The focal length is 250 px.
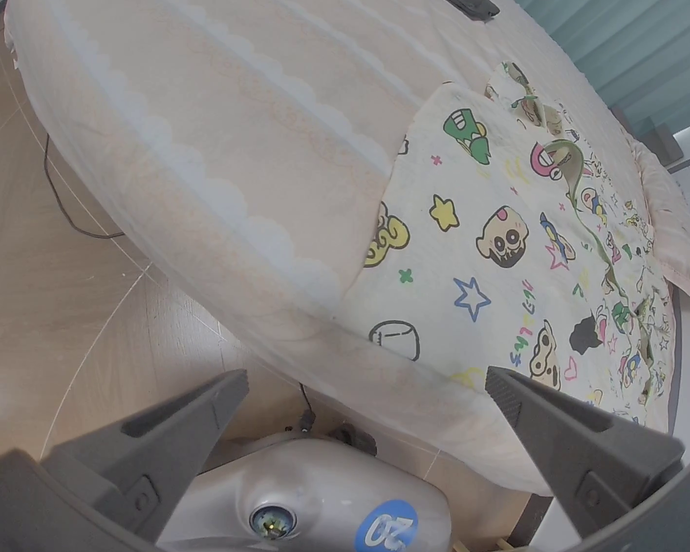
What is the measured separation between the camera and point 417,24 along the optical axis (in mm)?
187

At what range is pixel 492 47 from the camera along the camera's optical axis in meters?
0.234

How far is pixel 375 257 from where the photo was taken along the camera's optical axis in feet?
0.394

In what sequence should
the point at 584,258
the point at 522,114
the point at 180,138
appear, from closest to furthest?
the point at 180,138 < the point at 584,258 < the point at 522,114

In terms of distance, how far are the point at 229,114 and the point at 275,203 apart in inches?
2.31

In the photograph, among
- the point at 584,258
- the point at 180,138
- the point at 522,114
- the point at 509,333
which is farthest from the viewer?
the point at 522,114

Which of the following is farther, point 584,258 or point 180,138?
point 584,258

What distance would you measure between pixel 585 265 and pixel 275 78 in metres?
0.300

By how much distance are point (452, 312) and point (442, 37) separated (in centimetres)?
29.9

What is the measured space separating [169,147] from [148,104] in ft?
0.115

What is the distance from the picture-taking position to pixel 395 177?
132mm

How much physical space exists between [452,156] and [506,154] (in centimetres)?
6.9

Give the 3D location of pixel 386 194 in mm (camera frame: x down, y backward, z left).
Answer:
(-43, -127, -22)

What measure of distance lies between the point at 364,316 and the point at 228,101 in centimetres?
13.6

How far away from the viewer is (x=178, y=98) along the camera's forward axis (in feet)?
0.343

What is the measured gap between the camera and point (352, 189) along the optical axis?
0.127 meters

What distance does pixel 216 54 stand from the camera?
114mm

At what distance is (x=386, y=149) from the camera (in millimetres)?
138

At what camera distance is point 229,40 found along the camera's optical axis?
0.386 ft

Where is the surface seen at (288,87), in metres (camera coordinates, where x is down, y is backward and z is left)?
(-0.112, -0.125, 0.036)

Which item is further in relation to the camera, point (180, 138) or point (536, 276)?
point (536, 276)

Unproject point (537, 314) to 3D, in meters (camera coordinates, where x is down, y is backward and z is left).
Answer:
(0.029, -0.141, -0.127)

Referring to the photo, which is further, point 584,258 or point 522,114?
point 522,114
